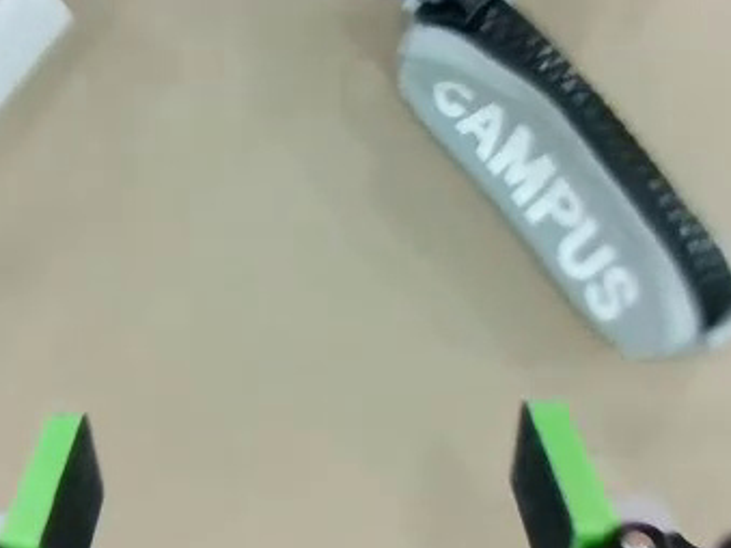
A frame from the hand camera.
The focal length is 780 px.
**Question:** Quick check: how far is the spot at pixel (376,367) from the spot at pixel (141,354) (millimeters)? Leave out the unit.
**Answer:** 132

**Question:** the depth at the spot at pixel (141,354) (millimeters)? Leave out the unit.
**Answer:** 429

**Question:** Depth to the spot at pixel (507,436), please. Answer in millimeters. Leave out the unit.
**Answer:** 407

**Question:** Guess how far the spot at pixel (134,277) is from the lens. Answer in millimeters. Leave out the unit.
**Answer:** 433

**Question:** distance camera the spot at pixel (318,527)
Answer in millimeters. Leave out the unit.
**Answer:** 412

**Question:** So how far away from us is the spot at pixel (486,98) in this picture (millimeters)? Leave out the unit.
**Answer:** 369

